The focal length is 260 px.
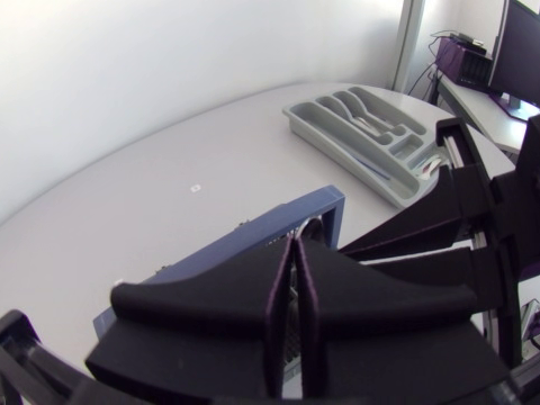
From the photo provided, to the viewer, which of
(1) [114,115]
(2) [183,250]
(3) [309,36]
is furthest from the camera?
(3) [309,36]

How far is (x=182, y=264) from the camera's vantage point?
0.145 meters

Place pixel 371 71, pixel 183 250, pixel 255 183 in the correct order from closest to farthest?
pixel 183 250
pixel 255 183
pixel 371 71

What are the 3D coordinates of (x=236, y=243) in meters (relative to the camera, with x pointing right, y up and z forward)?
(-0.021, -0.025, 0.155)

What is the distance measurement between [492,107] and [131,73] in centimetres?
138.3

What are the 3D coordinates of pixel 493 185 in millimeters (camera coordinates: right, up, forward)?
(108, 6, 89)

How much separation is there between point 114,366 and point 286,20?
83.0 cm

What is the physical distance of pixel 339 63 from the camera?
0.867 m

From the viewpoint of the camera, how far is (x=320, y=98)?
23.53 inches

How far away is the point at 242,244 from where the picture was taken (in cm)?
15.5

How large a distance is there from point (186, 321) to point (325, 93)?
0.663 meters

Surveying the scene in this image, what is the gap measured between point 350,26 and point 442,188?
0.956m

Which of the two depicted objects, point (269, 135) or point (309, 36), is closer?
point (269, 135)

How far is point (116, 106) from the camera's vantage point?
1.701 ft

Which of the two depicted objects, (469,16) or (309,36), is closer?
(309,36)

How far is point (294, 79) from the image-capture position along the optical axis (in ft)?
2.623

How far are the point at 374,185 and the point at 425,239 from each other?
14.20 inches

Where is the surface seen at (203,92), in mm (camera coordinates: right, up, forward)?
(-192, 300, 646)

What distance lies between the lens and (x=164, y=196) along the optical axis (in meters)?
0.474

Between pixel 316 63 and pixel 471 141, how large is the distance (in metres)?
0.836

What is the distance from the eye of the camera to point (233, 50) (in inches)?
24.00

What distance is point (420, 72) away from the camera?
1.134 m
